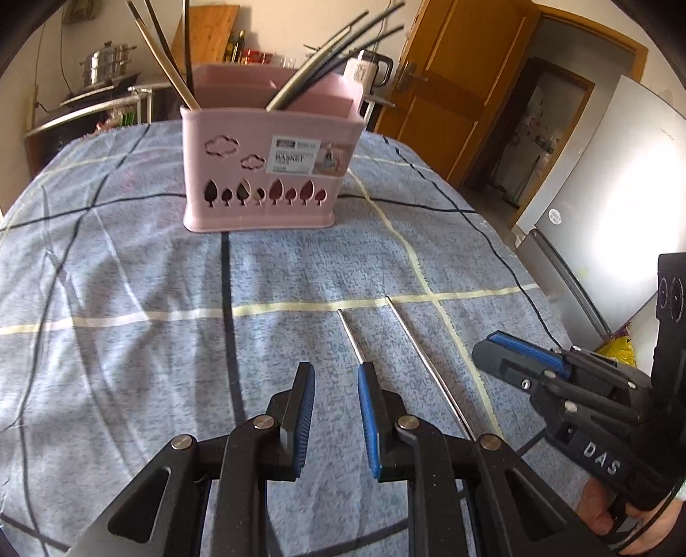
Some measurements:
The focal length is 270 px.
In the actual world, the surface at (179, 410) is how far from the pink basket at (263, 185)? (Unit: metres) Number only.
0.178
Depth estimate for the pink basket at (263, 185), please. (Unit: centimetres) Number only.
21.0
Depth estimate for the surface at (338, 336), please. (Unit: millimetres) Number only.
180
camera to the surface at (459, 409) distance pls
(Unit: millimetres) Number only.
163
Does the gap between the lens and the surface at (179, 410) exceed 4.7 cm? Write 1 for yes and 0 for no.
1
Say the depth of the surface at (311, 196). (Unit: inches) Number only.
9.4
